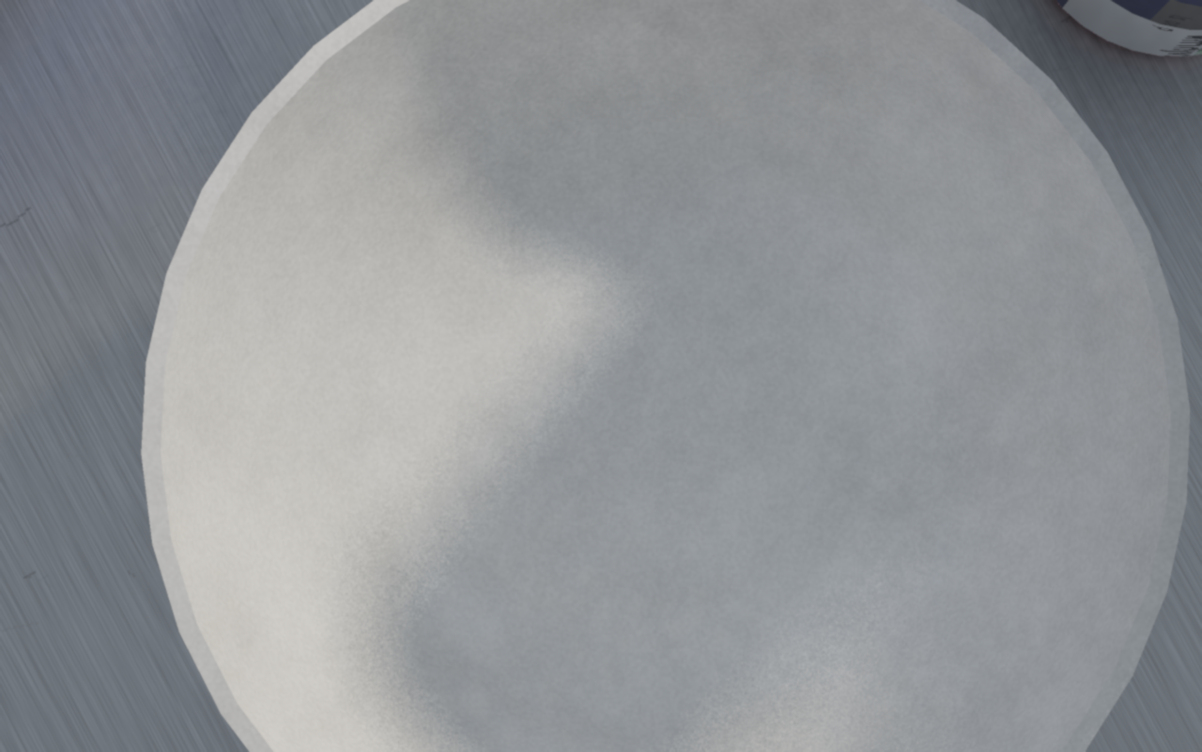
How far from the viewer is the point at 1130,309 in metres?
0.602

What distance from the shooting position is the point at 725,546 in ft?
2.097

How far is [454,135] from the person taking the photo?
0.627 metres

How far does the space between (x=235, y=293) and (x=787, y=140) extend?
0.316 ft

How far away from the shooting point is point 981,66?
1.975ft

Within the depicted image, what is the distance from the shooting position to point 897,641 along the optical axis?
24.86 inches

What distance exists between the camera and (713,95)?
631 millimetres

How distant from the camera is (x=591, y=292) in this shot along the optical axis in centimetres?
64.1

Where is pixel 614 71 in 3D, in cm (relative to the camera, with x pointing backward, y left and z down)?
(-62.7, -0.2, -5.0)

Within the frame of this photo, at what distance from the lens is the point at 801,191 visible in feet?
2.093

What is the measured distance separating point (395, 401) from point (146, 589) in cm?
5.3

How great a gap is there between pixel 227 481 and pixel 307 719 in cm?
4.0

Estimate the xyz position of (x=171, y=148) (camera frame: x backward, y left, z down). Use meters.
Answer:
(-0.647, 0.073, -0.039)

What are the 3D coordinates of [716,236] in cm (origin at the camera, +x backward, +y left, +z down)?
(-64.1, -2.0, -2.3)

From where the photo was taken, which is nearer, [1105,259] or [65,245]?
[1105,259]

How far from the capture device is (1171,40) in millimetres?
623

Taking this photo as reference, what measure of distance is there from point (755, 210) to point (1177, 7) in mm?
86

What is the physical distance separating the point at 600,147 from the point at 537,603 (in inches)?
3.03

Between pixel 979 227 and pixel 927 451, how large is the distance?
40 mm
